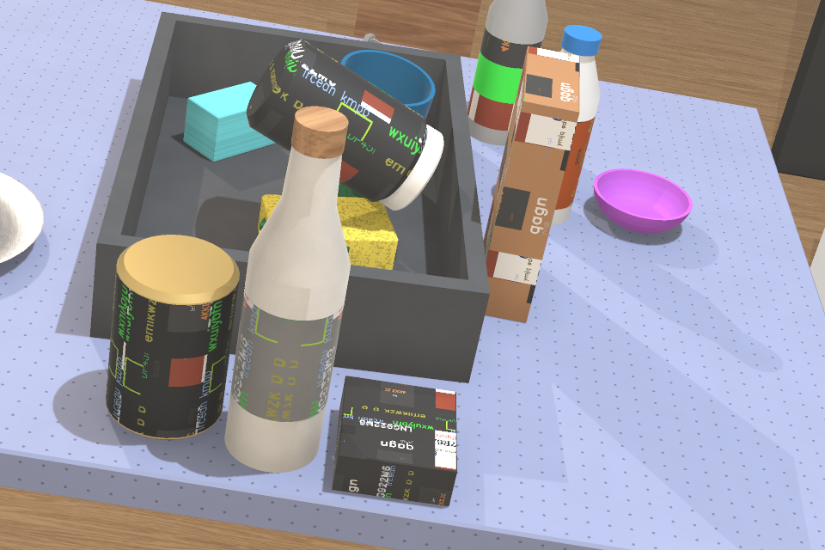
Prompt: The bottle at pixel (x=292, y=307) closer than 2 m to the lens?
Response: yep

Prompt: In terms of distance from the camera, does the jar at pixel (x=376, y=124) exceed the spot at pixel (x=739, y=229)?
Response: nope

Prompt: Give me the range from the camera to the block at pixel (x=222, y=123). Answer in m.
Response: 1.247

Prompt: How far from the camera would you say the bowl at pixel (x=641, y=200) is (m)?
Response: 1.327

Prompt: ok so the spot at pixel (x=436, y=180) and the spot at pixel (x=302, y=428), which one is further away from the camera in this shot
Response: spot at pixel (x=436, y=180)

